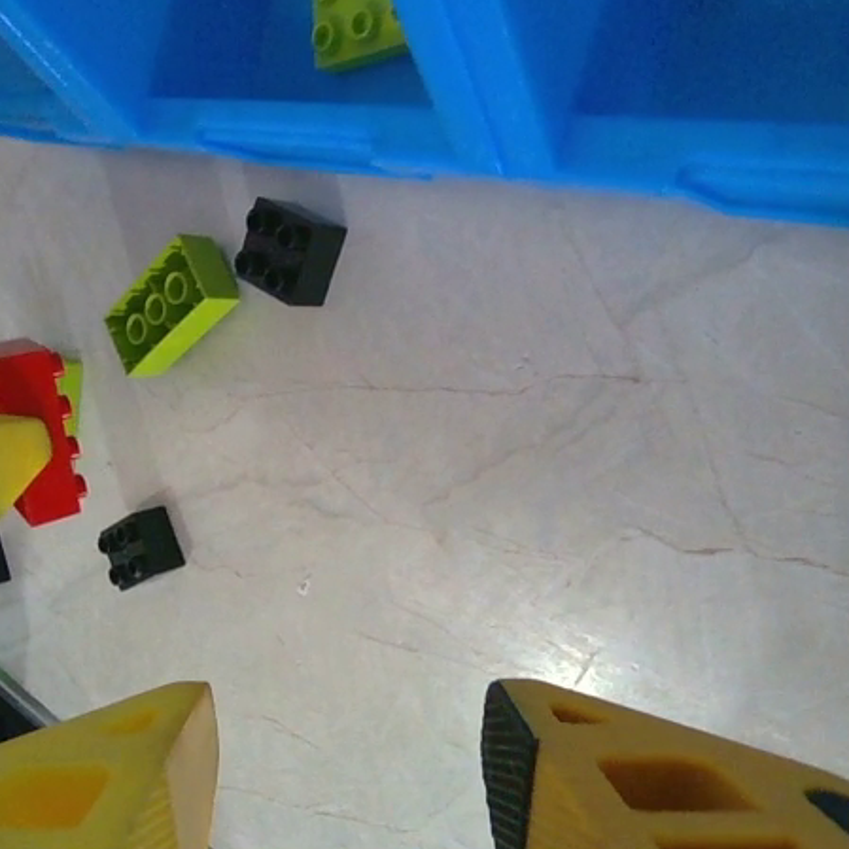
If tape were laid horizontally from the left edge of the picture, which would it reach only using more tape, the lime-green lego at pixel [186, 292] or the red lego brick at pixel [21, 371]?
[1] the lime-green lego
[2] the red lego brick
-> 1
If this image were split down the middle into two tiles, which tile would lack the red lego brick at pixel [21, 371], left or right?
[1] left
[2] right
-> 2
